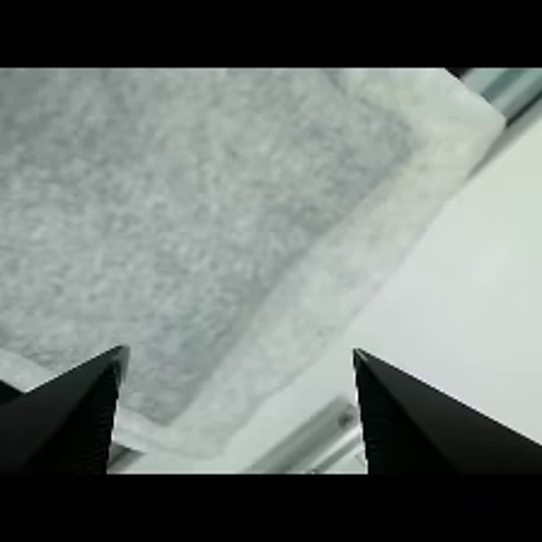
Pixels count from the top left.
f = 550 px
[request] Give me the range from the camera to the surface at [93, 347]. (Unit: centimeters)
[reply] 34.9 cm
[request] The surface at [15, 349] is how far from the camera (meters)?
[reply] 0.342 m
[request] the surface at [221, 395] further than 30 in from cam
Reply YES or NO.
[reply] NO
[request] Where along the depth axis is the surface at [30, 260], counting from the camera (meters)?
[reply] 0.322 m
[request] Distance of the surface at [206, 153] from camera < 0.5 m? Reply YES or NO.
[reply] YES
